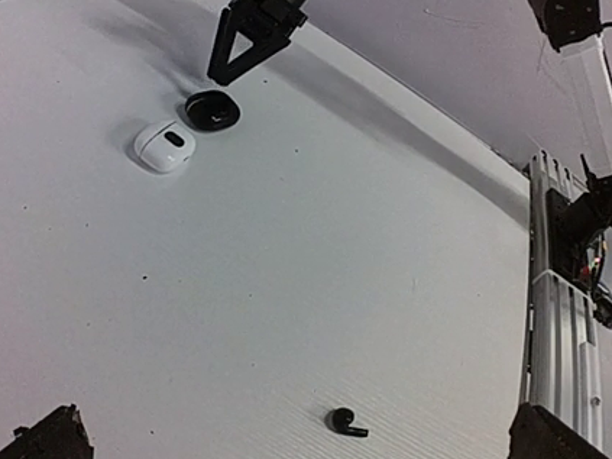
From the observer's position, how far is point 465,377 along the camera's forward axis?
420 mm

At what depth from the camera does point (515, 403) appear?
1.398 feet

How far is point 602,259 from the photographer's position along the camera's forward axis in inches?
24.67

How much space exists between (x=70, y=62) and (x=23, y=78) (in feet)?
0.188

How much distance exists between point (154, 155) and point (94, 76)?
133 mm

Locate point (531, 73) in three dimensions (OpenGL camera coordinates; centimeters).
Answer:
(36.9, 24.8, -71.5)

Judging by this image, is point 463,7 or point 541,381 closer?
point 541,381

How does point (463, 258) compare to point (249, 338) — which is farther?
point (463, 258)

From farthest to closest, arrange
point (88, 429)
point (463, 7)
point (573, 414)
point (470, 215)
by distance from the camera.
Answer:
point (463, 7), point (470, 215), point (573, 414), point (88, 429)

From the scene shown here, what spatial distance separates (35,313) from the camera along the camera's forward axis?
0.285 m

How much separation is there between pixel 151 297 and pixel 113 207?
0.083 meters

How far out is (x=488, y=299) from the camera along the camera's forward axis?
1.659ft

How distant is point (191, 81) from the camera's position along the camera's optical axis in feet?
1.677

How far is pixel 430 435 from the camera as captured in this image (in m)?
0.365

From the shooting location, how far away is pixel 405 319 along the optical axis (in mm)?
434

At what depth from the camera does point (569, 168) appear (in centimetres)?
79.0

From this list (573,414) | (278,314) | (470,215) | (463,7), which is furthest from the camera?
(463,7)

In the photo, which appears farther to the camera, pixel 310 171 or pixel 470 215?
pixel 470 215

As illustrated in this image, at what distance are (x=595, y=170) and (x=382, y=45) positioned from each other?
40.7 centimetres

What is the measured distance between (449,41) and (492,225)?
0.324m

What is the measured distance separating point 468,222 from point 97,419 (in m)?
0.468

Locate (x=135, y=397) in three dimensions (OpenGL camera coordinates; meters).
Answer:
(-0.107, -0.107, -0.286)

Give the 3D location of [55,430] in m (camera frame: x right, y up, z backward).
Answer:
(-0.049, -0.040, -0.083)
